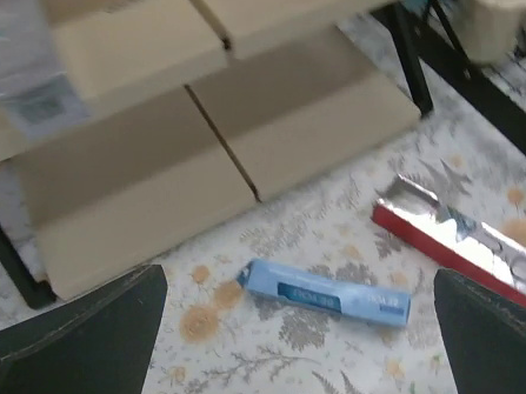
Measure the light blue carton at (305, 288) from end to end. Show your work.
Physical span ≈ 16.6 cm
Opposite edges: (241, 273), (409, 312)
Apparent span = √((409 − 241)² + (312 − 273)²) = 172 px
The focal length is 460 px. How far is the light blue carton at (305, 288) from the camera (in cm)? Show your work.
Depth = focal length × physical span / apparent span = 460 × 16.6 / 172 = 44.4 cm
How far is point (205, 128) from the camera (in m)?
0.565
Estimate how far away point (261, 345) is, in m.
0.461
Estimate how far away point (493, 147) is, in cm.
58.0
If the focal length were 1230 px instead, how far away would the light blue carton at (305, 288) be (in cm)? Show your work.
Depth = focal length × physical span / apparent span = 1230 × 16.6 / 172 = 118.7 cm
